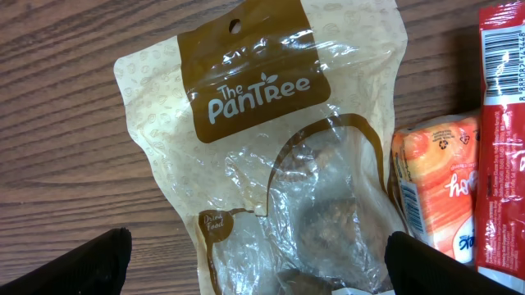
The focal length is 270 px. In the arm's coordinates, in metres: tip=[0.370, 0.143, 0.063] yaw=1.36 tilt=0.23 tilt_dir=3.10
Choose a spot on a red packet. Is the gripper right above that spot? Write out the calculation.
Red packet: pixel (500, 203)
Where the gripper would land: (263, 193)
Offset right in the image ~ 0.112 m
Offset up in the image ~ 0.003 m
Image right, in the arm's axes = (cos(yaw), sin(yaw)) = (cos(1.36), sin(1.36)) = (0.209, 0.978)
Image up, in the arm's axes = (-sin(yaw), cos(yaw)) = (-0.978, 0.209)
Move = offset right * image right + offset up * image up = 0.112 * (0.209, 0.978) + 0.003 * (-0.978, 0.209) = (0.020, 0.110) m
Goal = tip + move = (0.370, 0.143) + (0.020, 0.110) = (0.390, 0.253) m
Length of the move = sqrt(0.020**2 + 0.110**2) = 0.112 m
Lined up (within 0.02 m)? 0.112 >= 0.02, so no
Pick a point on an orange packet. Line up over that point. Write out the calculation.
Orange packet: pixel (435, 147)
Where the gripper would land: (263, 193)
Offset right in the image ~ 0.083 m
Offset up in the image ~ 0.028 m
Image right, in the arm's axes = (cos(yaw), sin(yaw)) = (cos(1.36), sin(1.36)) = (0.209, 0.978)
Image up, in the arm's axes = (-sin(yaw), cos(yaw)) = (-0.978, 0.209)
Move = offset right * image right + offset up * image up = 0.083 * (0.209, 0.978) + 0.028 * (-0.978, 0.209) = (-0.010, 0.087) m
Goal = tip + move = (0.370, 0.143) + (-0.010, 0.087) = (0.360, 0.230) m
Length of the move = sqrt((-0.010)**2 + 0.087**2) = 0.088 m
Already lined up (within 0.02 m)? 0.088 >= 0.02, so no
